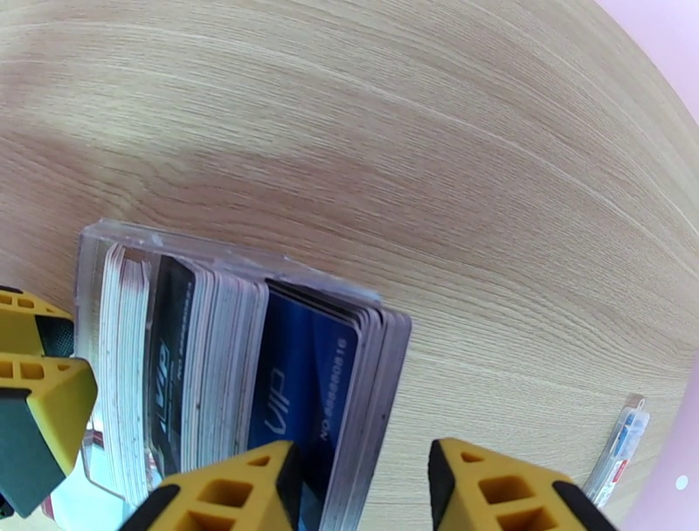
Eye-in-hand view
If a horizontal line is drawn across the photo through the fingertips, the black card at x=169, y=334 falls above it.
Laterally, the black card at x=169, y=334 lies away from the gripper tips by 6 centimeters to the left.
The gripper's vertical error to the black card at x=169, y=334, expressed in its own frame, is 3 centimeters up.
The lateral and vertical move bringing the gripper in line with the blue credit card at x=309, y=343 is 2 centimeters to the left and 3 centimeters up.
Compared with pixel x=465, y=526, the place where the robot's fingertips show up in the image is higher.
